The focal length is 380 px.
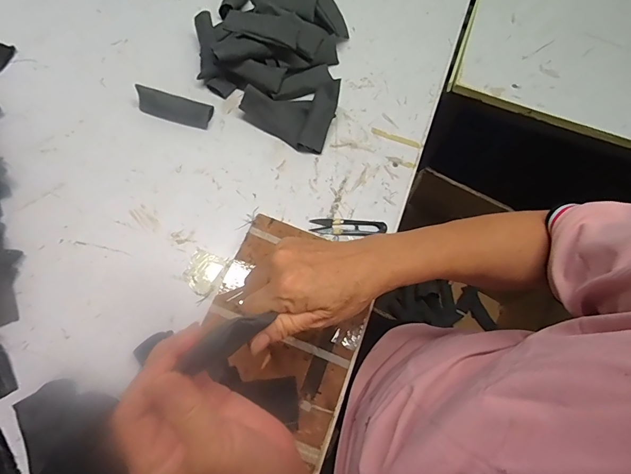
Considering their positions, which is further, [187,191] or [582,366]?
[187,191]

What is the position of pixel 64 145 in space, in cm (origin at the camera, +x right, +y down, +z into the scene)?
(-35.7, -13.0, 53.8)

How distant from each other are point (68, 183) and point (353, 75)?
1.479 feet

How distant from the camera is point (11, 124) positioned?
0.545 meters

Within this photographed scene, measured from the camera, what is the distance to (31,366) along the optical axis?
1.415 ft

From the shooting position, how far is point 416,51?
25.31 inches

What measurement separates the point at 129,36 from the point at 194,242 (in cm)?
38.7

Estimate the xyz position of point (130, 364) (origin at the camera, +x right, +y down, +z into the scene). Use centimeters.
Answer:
(-21.2, 14.6, 43.5)

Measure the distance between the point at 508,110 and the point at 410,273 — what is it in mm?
468

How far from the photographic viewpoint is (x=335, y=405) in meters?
0.430

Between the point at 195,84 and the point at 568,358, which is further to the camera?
the point at 195,84

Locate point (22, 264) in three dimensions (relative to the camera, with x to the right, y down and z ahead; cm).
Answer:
(-36.3, 3.4, 46.9)

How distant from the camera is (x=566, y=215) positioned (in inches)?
12.61

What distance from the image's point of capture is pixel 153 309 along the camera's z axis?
462 millimetres

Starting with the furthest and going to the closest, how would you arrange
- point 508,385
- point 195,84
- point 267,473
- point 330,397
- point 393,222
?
point 195,84 > point 393,222 > point 330,397 > point 508,385 > point 267,473

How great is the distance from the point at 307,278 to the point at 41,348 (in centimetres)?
37.6

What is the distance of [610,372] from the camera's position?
212 millimetres

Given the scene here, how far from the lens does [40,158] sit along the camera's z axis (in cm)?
52.7

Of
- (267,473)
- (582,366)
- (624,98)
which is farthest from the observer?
(624,98)

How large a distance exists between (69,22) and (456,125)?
69.5 cm

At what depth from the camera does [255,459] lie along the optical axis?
0.650 feet

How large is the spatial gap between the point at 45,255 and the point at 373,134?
1.557 ft

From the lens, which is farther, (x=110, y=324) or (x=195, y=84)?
(x=195, y=84)
